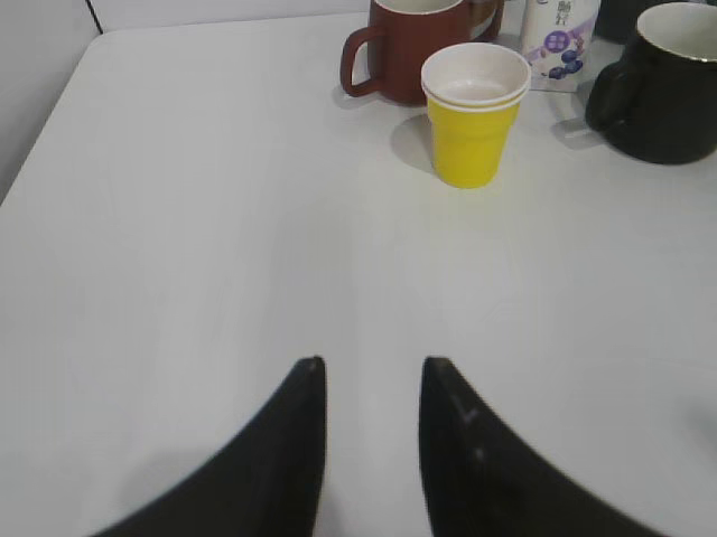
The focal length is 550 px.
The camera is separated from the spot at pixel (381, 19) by 43.7 centimetres.
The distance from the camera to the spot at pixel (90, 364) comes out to 33.0 centimetres.
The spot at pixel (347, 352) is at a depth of 32.5 centimetres.
